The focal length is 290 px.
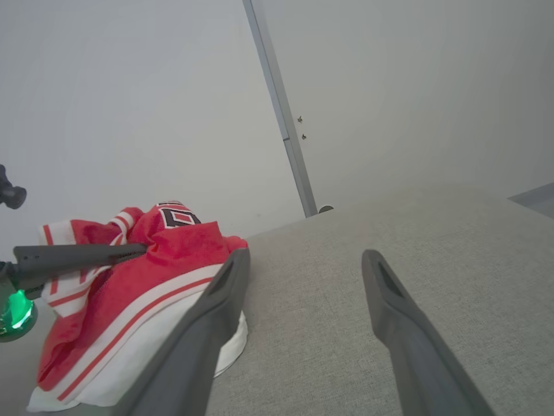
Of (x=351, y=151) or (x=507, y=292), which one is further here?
(x=351, y=151)

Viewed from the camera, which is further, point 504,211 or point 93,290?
point 504,211

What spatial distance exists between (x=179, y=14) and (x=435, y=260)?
54.9 centimetres

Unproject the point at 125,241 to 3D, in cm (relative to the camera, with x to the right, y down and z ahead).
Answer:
(-13.4, 3.0, 26.5)

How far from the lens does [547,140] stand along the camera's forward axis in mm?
735

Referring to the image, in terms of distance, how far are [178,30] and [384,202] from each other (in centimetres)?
45.4

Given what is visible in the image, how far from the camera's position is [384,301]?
80 millimetres

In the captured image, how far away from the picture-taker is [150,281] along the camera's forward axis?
0.241 m

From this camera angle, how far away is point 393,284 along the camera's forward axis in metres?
0.086

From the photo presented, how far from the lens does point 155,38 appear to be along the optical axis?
0.500 metres

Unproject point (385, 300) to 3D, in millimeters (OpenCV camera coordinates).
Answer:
(31, 27, 80)

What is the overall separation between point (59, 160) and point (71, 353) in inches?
17.39

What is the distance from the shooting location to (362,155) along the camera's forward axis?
68.5 centimetres

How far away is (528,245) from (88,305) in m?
0.407

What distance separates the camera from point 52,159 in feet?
1.773

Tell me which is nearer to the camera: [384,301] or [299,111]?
[384,301]

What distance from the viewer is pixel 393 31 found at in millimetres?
589

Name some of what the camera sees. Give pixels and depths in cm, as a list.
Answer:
- garment (164,271): 24.8 cm
- metal post (280,110): 59.1 cm
